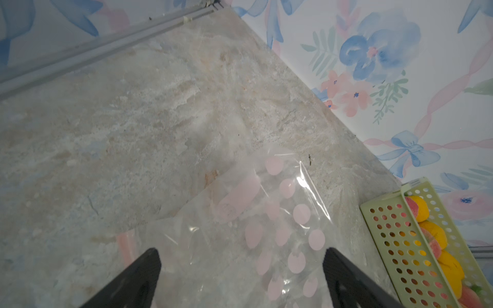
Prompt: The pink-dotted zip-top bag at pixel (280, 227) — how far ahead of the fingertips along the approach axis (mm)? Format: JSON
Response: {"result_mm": 117}

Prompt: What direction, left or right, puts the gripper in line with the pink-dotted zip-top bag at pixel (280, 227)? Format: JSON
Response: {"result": "right"}

